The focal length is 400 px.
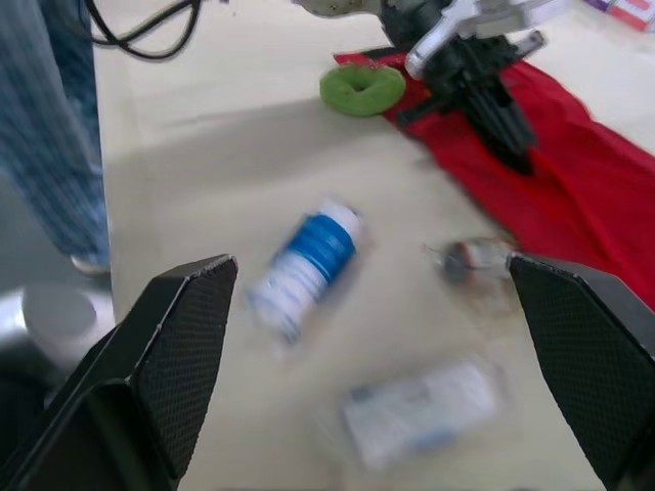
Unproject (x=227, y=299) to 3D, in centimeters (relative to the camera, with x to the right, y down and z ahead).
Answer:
(-2.4, 1.4, 9.5)

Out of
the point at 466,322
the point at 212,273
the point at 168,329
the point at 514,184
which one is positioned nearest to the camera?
the point at 168,329

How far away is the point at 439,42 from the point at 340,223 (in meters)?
0.141

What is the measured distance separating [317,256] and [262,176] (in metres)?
0.094

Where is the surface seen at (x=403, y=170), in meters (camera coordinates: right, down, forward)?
(0.057, -0.055, 0.308)

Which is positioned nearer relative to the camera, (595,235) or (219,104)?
(595,235)

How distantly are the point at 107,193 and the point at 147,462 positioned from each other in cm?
25.9

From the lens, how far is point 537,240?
256mm

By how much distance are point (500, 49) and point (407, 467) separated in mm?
274

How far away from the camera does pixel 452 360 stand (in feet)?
0.688

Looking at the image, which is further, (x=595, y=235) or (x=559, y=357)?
(x=595, y=235)

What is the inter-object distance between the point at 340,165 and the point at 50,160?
676 mm

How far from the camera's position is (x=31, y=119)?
26.22 inches

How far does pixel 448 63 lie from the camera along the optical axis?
0.920 feet

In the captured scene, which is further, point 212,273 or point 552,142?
point 552,142

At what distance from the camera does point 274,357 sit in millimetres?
206

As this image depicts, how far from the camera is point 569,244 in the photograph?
0.833 feet

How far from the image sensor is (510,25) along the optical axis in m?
0.253

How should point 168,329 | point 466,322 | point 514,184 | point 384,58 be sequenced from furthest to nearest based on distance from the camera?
1. point 384,58
2. point 514,184
3. point 466,322
4. point 168,329

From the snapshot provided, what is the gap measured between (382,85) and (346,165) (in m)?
0.084

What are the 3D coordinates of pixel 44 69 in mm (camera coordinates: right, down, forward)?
(-454, -274, 638)

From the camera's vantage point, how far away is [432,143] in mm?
321

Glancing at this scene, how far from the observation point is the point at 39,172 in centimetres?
73.5
